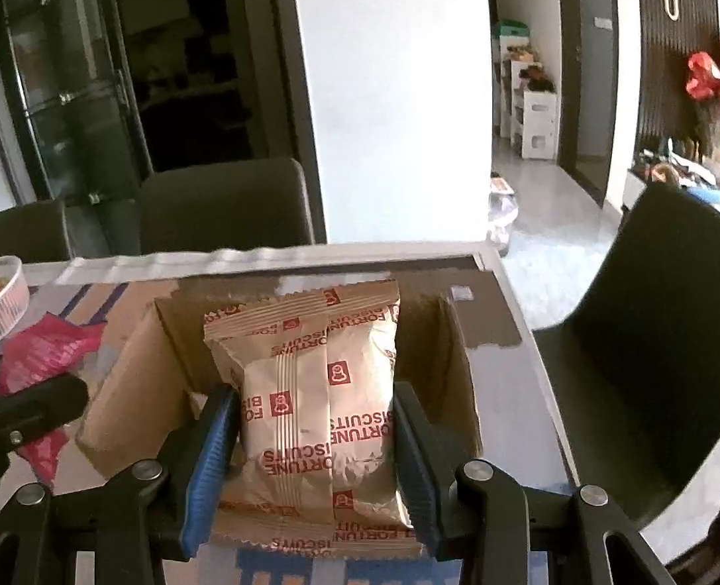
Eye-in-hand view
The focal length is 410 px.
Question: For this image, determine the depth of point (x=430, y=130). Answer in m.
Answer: 1.260

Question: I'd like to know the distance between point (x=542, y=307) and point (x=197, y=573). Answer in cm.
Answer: 168.0

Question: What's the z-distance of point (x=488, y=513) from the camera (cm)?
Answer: 6.5

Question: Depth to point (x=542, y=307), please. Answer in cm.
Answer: 165.2

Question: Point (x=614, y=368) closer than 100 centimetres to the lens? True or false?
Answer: True.

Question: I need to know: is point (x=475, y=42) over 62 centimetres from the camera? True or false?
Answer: True.

